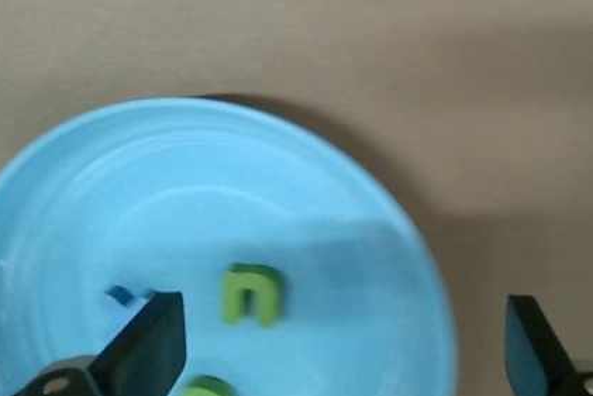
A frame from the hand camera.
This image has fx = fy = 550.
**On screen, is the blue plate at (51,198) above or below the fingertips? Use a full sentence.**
In the image, the blue plate at (51,198) is above the fingertips.

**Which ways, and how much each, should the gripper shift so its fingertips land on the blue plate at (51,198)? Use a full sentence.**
To touch the blue plate, the robot must shift its gripper 12.4 centimeters to the left, 2.5 centimeters up and 6.0 centimeters forward.

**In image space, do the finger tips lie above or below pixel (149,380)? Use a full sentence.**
The finger tips appear above pixel (149,380) in the photo.

